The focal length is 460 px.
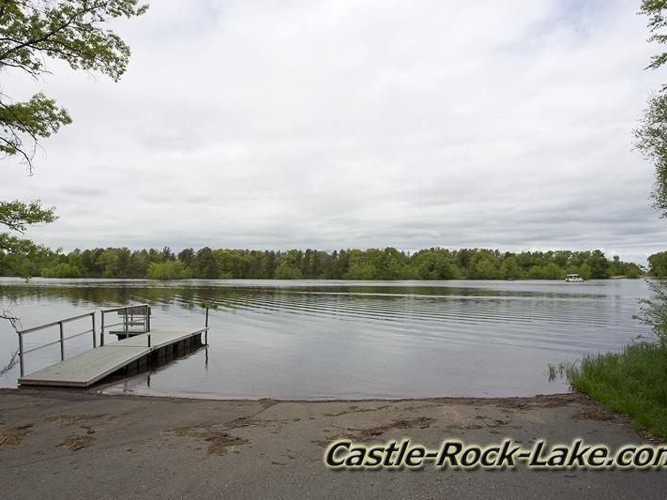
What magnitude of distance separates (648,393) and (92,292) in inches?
2511

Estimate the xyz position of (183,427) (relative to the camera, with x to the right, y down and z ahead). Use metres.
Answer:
(-2.18, 2.57, 6.63)

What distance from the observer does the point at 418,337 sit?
73.9 ft

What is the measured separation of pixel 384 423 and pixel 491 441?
5.32 ft

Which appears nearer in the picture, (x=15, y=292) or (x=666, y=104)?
(x=666, y=104)

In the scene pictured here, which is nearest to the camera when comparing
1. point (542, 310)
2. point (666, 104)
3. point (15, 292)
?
point (666, 104)

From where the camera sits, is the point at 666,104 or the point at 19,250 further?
the point at 666,104

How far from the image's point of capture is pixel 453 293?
219 feet

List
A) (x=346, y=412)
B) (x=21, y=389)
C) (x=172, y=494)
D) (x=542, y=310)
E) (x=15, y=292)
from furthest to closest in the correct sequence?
(x=15, y=292) > (x=542, y=310) > (x=21, y=389) > (x=346, y=412) > (x=172, y=494)

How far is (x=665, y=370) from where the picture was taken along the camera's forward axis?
9.30 metres

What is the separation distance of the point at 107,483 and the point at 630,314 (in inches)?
1557

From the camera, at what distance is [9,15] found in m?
8.79

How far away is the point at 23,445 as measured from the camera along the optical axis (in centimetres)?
575

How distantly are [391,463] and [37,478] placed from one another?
3.68 m

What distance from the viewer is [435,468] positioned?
4960mm

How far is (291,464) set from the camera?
5069 millimetres

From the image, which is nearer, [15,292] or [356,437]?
[356,437]

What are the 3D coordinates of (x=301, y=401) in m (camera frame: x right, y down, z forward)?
(-0.63, 2.99, 9.10)

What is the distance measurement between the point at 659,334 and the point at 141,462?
13493mm

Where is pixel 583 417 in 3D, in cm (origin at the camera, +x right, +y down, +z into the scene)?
(379, 255, 716)

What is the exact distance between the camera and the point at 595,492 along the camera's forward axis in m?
4.41

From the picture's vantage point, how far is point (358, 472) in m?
4.84

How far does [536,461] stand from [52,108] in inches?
443
